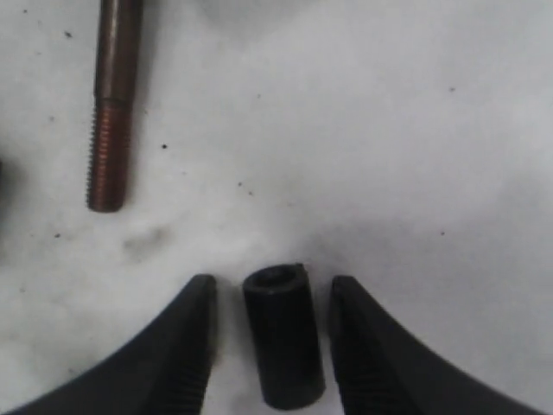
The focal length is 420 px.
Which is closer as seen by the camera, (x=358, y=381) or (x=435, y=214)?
(x=358, y=381)

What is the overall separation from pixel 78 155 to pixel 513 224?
12.4cm

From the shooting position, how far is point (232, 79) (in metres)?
0.116

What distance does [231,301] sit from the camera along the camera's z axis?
123mm

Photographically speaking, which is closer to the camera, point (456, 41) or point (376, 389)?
point (376, 389)

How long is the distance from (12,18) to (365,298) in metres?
0.117

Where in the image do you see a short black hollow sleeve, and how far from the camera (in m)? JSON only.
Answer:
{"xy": [283, 337], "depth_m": 0.108}

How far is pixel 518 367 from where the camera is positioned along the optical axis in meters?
0.127

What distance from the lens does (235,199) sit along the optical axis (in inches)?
4.72

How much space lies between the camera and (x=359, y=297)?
10.2 cm

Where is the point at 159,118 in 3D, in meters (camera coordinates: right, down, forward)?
(-0.033, -0.019, 0.117)

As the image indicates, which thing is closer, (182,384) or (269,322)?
(182,384)

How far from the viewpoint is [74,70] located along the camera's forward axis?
11.5cm

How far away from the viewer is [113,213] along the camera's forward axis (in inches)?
4.72

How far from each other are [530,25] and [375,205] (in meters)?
0.064

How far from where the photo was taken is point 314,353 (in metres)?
0.113

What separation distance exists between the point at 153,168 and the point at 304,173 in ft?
0.139

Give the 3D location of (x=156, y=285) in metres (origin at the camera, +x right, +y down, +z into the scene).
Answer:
(-0.035, 0.028, 0.122)
